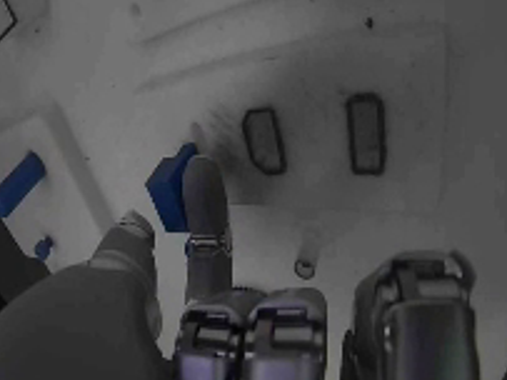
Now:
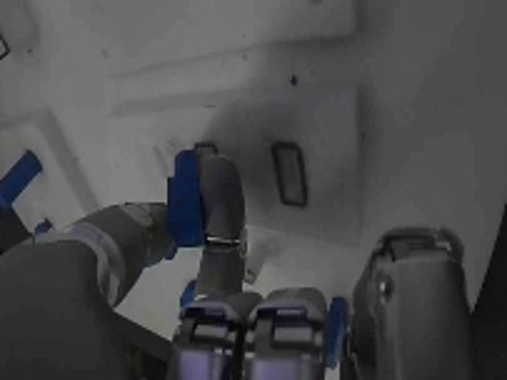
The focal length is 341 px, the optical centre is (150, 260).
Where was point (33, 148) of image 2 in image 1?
[36, 148]
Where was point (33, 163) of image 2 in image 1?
[36, 167]
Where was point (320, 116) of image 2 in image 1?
[406, 57]
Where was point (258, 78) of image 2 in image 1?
[326, 25]
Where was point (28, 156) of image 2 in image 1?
[30, 158]
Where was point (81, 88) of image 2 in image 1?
[98, 67]
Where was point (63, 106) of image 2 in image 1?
[74, 93]
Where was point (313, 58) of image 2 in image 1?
out of view
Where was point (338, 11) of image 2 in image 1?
out of view
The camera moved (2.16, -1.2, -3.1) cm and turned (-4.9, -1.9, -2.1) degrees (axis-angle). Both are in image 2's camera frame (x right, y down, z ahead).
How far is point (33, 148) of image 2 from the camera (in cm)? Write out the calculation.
Match in image 1: (36, 148)
Lens distortion: too large to triangulate
Depth by eye ~ 23.2 cm
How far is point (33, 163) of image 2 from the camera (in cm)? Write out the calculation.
Match in image 1: (36, 167)
Lens distortion: too large to triangulate
Depth by eye ~ 23.6 cm
